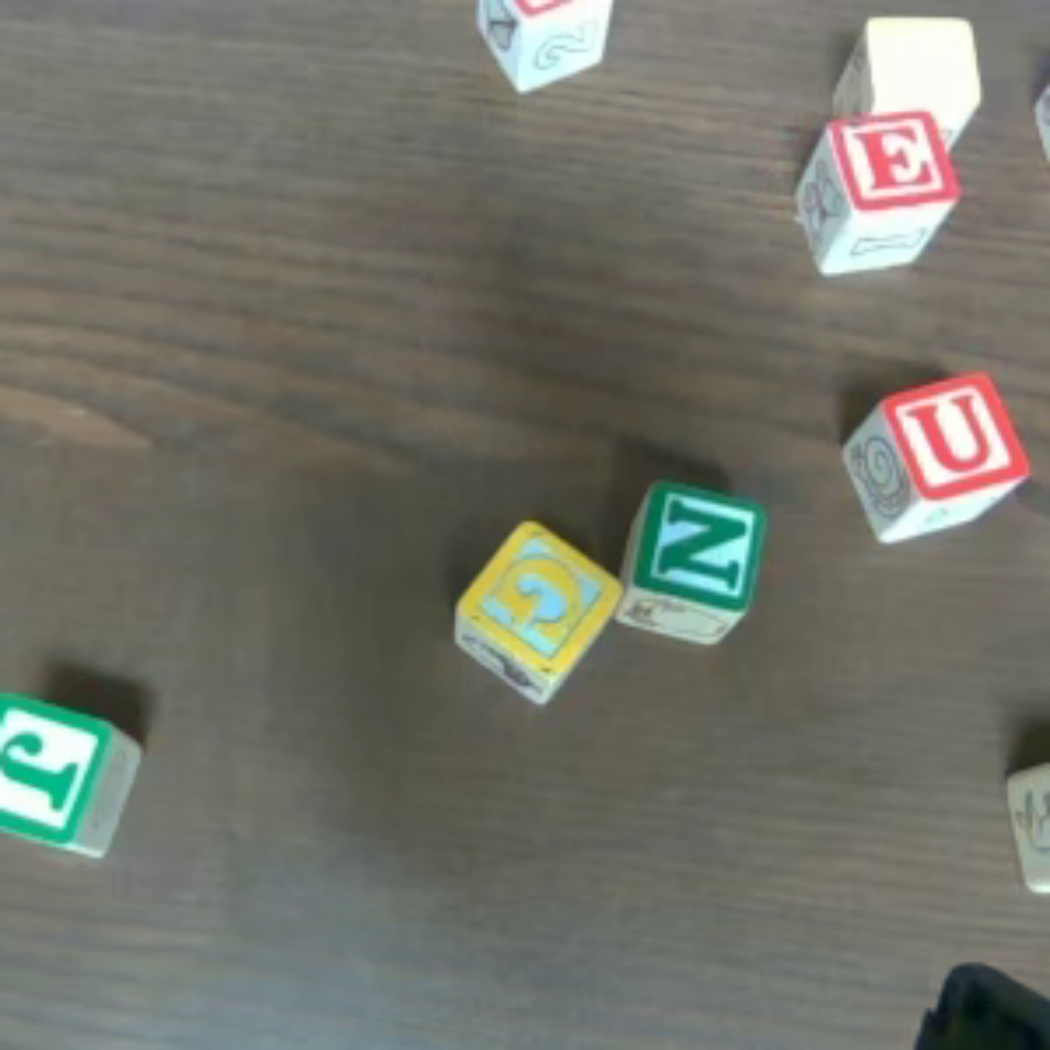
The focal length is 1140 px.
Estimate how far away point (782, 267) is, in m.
0.331
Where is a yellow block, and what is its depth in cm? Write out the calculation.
Pixel: (540, 600)
Edges: (484, 573), (585, 648)
Span in pixels = sqrt((585 - 484)^2 + (648 - 573)^2) = 126 px
Real span ≈ 3.0 cm
Distance = focal length * real span / span in pixels = 1140 * 3.0 / 126 = 27.1 cm
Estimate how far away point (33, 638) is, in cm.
30.3
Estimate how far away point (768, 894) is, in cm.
28.5
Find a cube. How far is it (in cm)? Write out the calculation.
Pixel: (694, 537)
Edges: (674, 634), (710, 491)
Span in pixels = sqrt((710 - 674)^2 + (634 - 491)^2) = 147 px
Real span ≈ 3.6 cm
Distance = focal length * real span / span in pixels = 1140 * 3.6 / 147 = 27.9 cm
